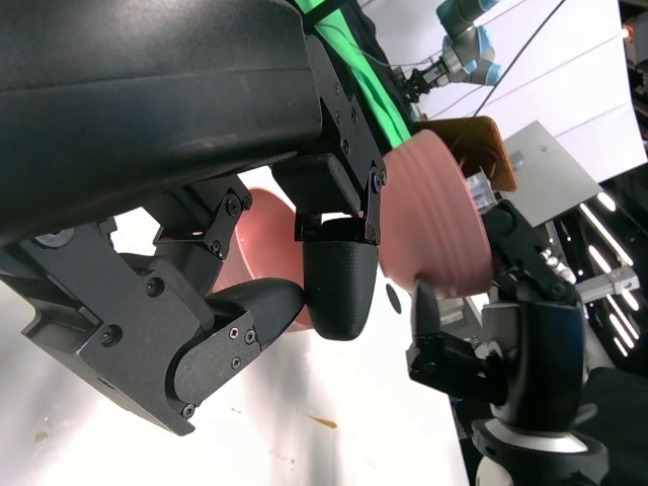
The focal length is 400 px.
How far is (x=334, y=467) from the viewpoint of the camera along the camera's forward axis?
1.109 ft

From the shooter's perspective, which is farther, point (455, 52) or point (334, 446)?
point (455, 52)

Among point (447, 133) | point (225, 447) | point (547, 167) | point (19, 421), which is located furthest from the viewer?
point (547, 167)

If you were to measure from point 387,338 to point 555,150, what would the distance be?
4.320 feet

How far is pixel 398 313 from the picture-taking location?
0.708m

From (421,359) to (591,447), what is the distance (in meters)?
0.112

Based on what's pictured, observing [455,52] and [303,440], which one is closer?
[303,440]

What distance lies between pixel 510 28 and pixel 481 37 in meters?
0.593

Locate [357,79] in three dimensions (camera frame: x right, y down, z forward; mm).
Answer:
(70, -404, 987)

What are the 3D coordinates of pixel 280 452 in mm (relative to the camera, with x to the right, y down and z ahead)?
(-35, 151, 289)

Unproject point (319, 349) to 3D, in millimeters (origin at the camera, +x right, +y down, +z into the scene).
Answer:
(-10, 108, 405)

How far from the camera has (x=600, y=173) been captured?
2297mm

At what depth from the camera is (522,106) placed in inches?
82.79

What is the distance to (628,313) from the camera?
13.454 feet

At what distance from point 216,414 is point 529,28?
2241mm

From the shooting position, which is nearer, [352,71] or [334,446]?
[334,446]

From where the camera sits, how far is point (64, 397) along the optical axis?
0.594 feet

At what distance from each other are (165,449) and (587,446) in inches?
9.70

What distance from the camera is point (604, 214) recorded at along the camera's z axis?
4.474 meters

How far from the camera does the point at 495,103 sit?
209.7 centimetres

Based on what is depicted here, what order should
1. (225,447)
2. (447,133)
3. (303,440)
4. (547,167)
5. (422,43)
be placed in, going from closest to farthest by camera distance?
(225,447)
(303,440)
(447,133)
(547,167)
(422,43)

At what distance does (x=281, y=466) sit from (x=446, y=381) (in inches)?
5.15

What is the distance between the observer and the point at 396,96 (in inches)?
50.35
